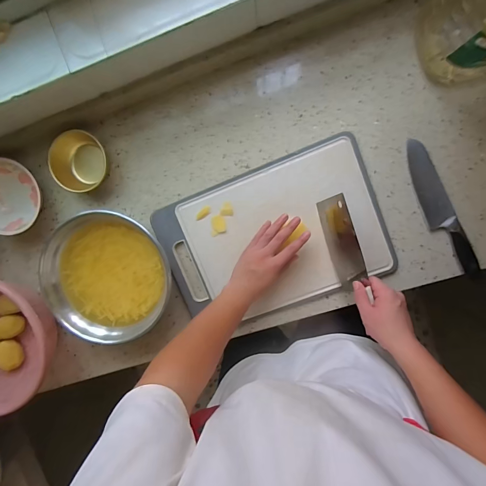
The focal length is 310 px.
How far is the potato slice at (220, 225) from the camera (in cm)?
63.1
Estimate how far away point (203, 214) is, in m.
0.633
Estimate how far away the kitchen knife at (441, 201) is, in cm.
59.3
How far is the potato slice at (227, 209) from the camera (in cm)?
62.7
